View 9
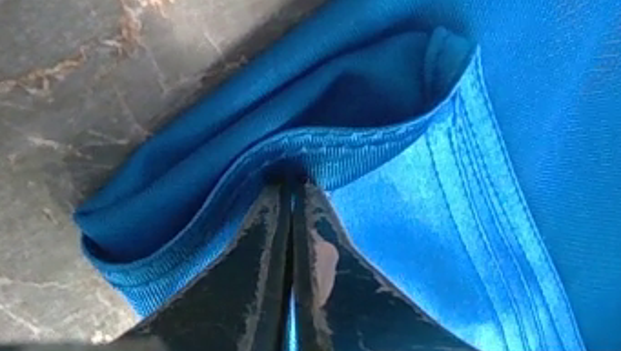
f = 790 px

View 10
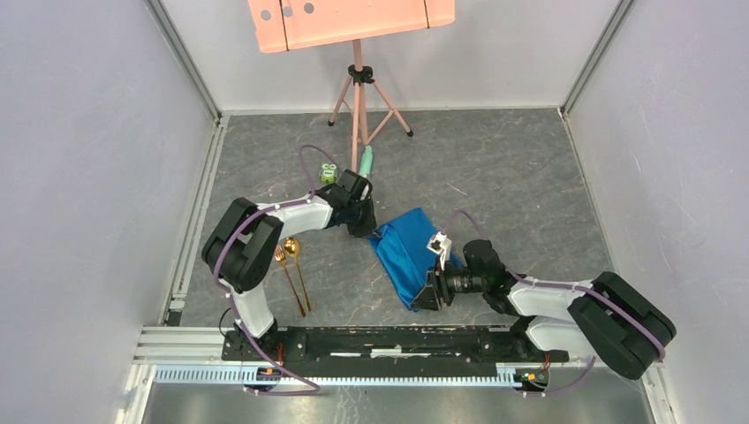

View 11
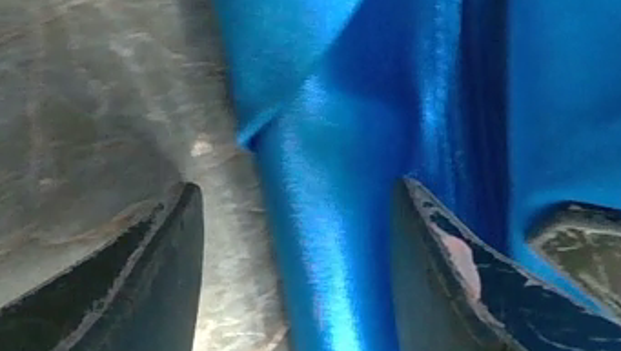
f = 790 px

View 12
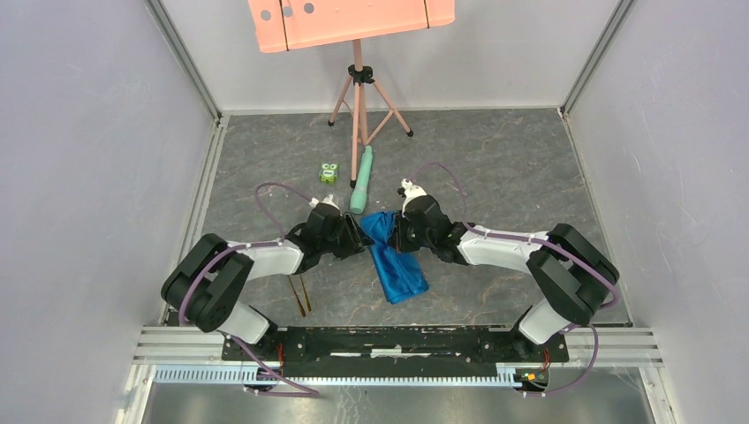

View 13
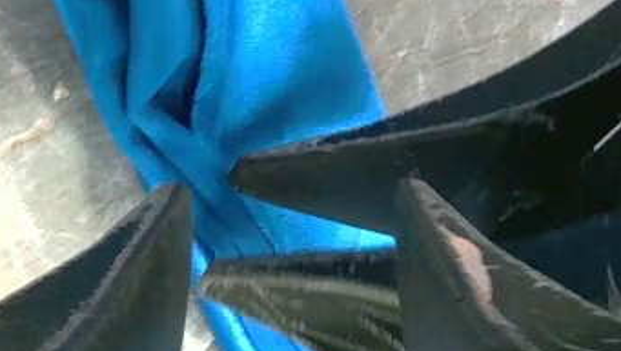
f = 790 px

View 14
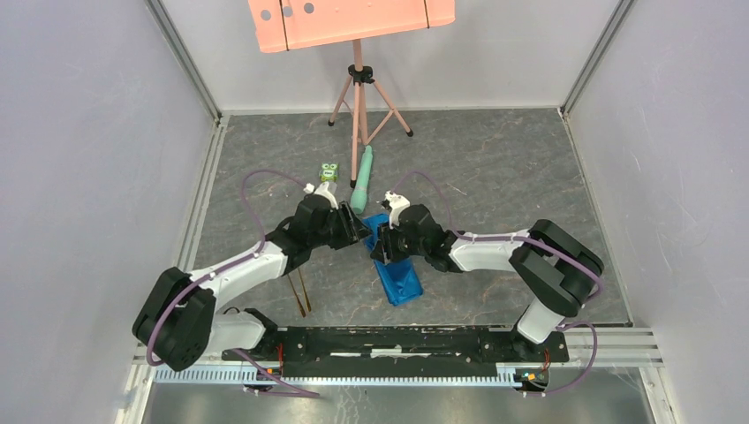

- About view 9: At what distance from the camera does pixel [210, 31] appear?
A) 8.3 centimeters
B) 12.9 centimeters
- B
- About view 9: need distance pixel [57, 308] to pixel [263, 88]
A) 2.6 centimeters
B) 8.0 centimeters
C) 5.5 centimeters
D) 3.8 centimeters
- C
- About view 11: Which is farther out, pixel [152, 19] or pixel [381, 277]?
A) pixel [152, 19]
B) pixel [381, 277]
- B
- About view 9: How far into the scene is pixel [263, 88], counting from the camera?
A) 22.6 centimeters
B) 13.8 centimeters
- B
